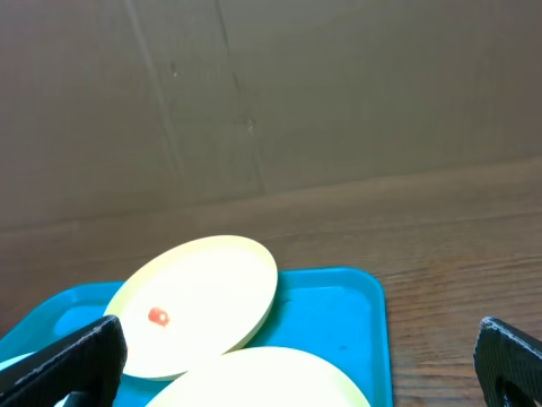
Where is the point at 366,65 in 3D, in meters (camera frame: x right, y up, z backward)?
(0.144, 0.208, -0.540)

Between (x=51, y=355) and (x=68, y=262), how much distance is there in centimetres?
60.0

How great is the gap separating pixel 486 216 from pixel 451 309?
17.4 centimetres

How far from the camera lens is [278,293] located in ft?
1.308

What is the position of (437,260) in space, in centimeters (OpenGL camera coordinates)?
(18.2, -6.2, -38.5)

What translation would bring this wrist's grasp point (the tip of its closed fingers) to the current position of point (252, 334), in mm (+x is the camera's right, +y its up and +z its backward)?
(-23, -82, -233)

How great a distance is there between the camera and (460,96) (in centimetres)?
53.3

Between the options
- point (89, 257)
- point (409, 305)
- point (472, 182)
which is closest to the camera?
point (409, 305)

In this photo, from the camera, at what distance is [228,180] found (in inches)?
26.18

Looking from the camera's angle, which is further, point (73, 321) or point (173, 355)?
point (73, 321)

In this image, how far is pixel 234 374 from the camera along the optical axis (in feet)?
0.970

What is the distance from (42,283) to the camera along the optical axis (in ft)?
1.837

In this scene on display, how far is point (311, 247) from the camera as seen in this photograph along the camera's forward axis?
471 mm

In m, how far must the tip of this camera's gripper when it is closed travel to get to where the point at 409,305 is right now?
0.280

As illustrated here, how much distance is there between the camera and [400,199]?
0.526m

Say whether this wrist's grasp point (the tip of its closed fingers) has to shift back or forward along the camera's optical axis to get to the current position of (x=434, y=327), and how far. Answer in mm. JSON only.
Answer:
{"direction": "forward", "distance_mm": 214}

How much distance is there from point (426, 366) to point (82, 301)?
408 mm

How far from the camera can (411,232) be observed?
44.4 centimetres

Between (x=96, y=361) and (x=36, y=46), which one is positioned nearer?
(x=96, y=361)

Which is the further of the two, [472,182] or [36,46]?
[36,46]

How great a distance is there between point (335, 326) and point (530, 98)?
460 mm

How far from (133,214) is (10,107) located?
0.915 ft

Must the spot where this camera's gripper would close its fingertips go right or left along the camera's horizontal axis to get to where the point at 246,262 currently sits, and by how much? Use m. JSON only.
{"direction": "left", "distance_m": 0.034}

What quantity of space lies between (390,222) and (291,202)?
17.9 centimetres

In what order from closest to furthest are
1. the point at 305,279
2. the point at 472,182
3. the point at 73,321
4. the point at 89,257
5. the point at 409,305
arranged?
the point at 409,305, the point at 305,279, the point at 73,321, the point at 472,182, the point at 89,257

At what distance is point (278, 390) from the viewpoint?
0.277m

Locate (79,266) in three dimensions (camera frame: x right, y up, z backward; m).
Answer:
(-0.290, -0.096, -0.580)
